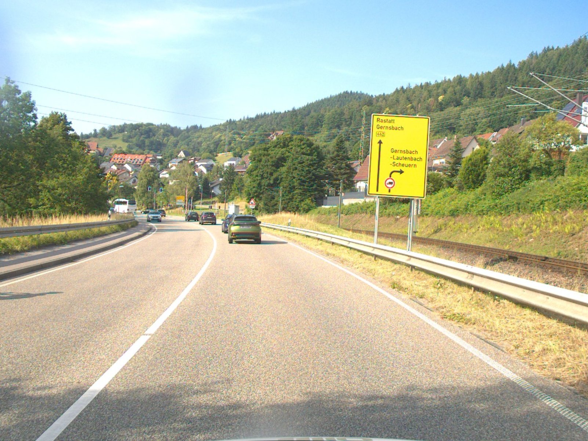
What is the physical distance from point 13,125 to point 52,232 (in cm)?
2415

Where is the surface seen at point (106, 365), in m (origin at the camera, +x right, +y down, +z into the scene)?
(-1.92, 1.42, 6.10)

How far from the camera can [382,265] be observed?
1622cm

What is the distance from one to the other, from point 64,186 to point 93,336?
5420cm

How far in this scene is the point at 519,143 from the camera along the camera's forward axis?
5388 cm

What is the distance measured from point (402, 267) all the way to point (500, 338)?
7153 millimetres

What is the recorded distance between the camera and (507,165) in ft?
175

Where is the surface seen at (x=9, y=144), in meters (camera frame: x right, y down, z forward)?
(-20.71, -5.26, 43.05)

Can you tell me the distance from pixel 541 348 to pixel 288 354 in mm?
2799

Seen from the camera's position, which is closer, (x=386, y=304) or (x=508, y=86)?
(x=386, y=304)

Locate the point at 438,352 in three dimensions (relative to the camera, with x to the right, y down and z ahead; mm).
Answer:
(1640, 1429, 6719)

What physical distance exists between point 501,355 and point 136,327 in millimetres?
4756

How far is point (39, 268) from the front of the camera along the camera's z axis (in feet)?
53.8

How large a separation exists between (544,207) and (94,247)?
3280 centimetres

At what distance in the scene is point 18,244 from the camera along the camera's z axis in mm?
19733

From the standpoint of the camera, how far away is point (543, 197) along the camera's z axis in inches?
1774

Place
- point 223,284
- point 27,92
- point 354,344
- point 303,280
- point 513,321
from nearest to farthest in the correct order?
point 354,344 < point 513,321 < point 223,284 < point 303,280 < point 27,92

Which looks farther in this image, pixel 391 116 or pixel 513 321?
pixel 391 116

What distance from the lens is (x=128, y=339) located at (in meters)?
7.40

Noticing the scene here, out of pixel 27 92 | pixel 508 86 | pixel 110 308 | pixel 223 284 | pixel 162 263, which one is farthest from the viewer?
pixel 27 92

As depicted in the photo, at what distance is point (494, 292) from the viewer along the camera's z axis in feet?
28.5

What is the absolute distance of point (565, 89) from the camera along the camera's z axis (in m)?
26.6

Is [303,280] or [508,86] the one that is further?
[508,86]
